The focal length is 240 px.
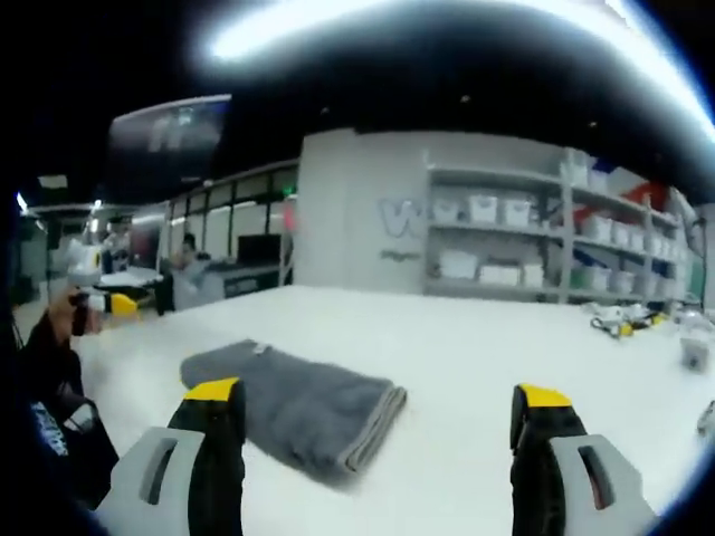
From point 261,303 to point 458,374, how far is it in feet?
2.606

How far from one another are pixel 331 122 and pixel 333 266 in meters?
2.165

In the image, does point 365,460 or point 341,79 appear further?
point 341,79

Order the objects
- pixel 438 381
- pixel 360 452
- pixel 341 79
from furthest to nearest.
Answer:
pixel 341 79 > pixel 438 381 > pixel 360 452

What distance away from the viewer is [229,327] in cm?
58.1

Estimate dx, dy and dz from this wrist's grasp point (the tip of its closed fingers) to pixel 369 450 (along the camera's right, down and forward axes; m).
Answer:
(-0.014, 0.132, 0.080)

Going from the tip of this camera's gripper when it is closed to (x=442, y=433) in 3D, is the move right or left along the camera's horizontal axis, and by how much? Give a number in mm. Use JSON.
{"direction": "right", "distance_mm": 78}

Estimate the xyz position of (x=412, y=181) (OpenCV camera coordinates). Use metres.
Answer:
(0.511, -1.215, 2.774)

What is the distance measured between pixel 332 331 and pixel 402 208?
2.463m

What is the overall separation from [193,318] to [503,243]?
2993 millimetres

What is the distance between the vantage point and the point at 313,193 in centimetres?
305.9

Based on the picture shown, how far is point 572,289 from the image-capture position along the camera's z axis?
6.536 ft

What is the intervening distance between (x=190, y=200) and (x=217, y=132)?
579.7 centimetres

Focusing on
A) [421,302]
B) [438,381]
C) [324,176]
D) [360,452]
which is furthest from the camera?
[324,176]

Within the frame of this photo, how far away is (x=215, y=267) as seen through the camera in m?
2.299

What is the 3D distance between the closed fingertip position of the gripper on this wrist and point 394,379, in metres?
0.290

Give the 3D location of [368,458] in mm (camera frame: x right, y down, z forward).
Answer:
(-4, 194, 201)

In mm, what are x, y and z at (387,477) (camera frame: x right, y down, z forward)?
(15, 201, 175)

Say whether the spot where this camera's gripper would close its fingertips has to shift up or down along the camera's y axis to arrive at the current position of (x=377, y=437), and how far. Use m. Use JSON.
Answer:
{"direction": "down", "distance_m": 0.128}

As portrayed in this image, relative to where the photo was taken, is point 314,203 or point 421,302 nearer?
point 421,302

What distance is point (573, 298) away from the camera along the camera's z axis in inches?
88.63

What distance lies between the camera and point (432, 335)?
24.21 inches

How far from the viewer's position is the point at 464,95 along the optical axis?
211.6cm

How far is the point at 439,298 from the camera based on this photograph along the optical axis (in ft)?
3.660

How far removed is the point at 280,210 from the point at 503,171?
144.34 inches

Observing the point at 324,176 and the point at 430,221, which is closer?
the point at 430,221

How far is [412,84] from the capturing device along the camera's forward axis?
2.181m
